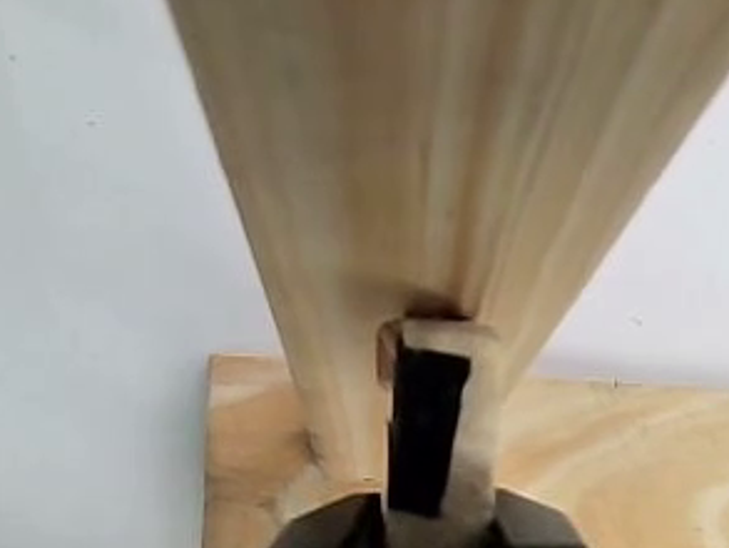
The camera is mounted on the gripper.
**Question:** depth of the point at (299, 486)
**Answer:** about 6.5in

**Question:** Determine the distance from the point at (46, 13) to the point at (648, 163).
**Answer:** about 6.9in

**Question:** Depth ordering question: the point at (46, 13) in front of the point at (715, 546) relative to the camera? Answer yes or no.
**Answer:** no

**Question:** Which one is closer to the lens, the point at (429, 342) or the point at (157, 511), in this image?
**Answer:** the point at (429, 342)

